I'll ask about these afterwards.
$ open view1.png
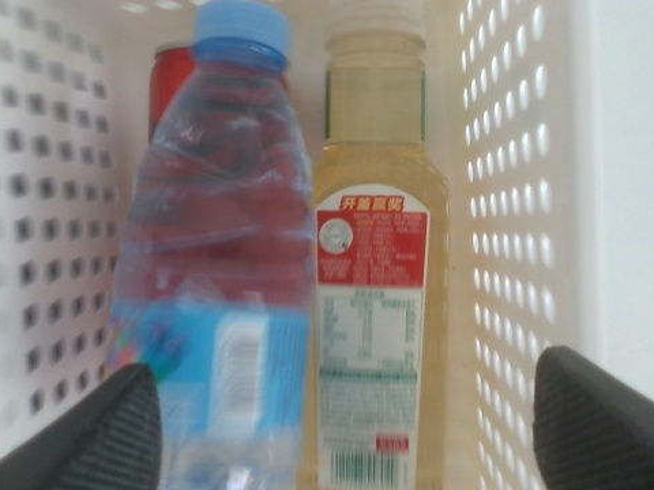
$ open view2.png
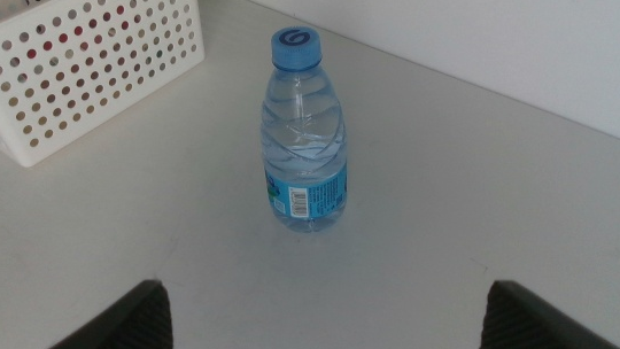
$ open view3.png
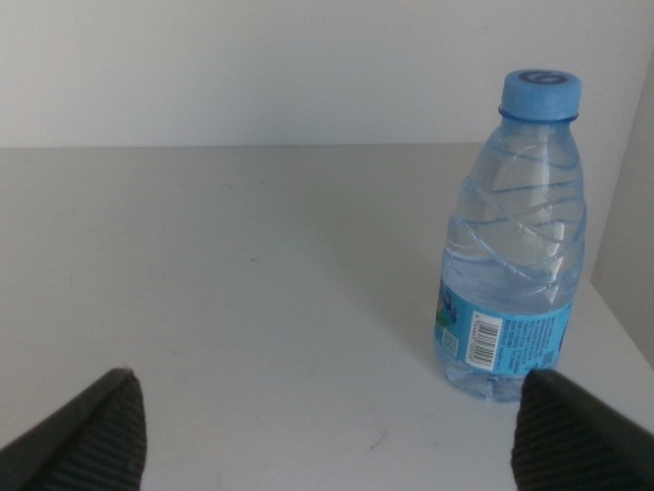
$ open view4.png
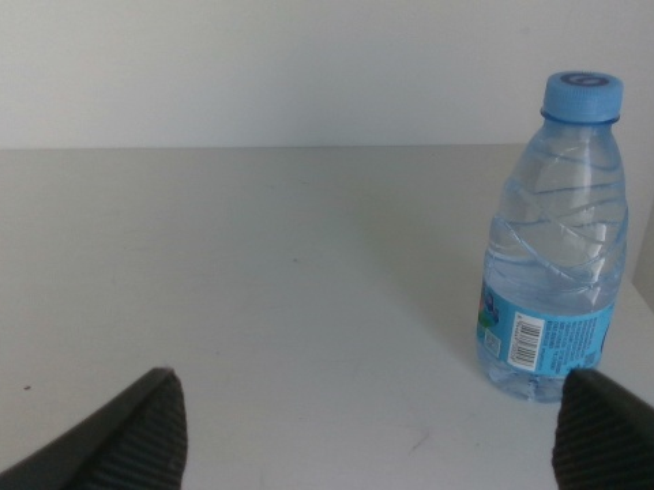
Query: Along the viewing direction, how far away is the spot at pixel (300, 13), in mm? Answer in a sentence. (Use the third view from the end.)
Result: That's 647mm.
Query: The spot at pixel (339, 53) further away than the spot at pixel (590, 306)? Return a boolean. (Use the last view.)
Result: true
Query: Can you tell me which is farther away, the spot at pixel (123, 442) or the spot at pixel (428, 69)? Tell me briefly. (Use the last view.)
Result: The spot at pixel (428, 69), by depth.
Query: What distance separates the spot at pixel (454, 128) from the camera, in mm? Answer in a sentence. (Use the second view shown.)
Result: I'd say 528mm.
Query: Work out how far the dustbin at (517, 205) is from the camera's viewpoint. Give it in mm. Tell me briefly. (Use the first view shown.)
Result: Around 217mm.
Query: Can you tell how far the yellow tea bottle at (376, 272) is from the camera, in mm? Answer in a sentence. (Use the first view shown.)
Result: The yellow tea bottle at (376, 272) sits about 227mm away.
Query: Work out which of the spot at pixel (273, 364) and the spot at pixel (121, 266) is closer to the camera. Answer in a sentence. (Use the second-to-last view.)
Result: Pretty sure it's the spot at pixel (273, 364).
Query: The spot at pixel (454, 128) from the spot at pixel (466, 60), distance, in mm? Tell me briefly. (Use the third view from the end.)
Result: About 74mm apart.
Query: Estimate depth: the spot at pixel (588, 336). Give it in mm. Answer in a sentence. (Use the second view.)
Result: I'd estimate 90mm.
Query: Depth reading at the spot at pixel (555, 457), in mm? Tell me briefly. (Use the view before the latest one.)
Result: 104mm from the camera.
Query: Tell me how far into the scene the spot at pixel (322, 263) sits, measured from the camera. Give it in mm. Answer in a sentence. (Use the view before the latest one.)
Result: I'd say 448mm.
